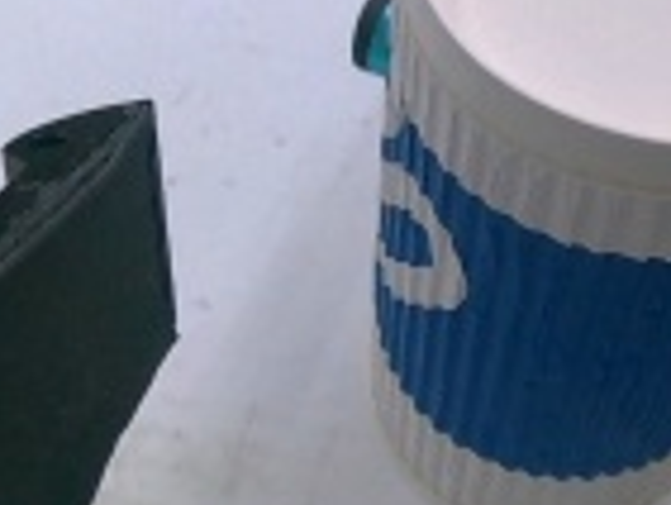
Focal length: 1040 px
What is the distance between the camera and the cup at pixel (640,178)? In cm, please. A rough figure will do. From where the picture was taken, the cup at pixel (640,178) is about 10 cm away.
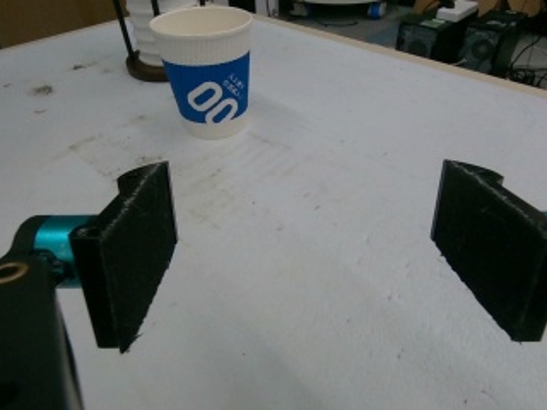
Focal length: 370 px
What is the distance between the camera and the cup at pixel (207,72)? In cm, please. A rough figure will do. From where the picture was taken, the cup at pixel (207,72) is about 28 cm away.
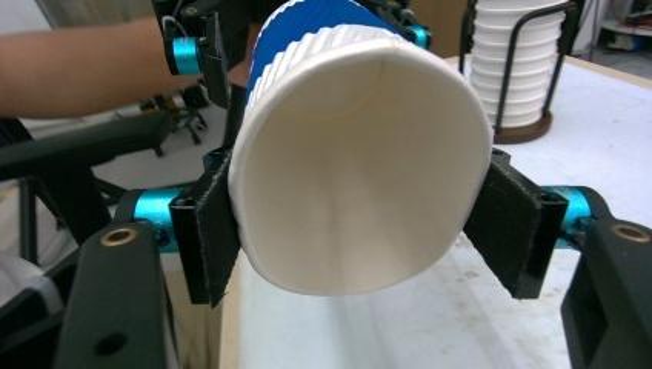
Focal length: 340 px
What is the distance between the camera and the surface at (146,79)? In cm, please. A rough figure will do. From where the picture was taken, the surface at (146,79) is about 32 cm away.
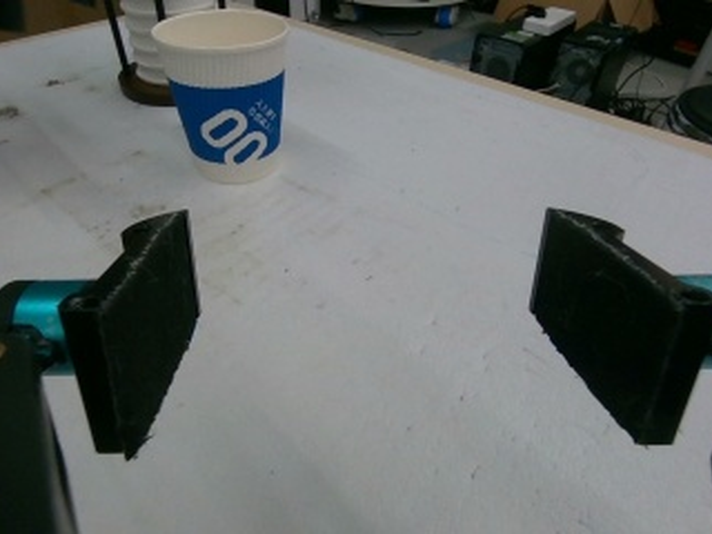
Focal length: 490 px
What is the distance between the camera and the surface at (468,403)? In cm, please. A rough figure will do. From where the picture was taken, the surface at (468,403) is about 21 cm away.
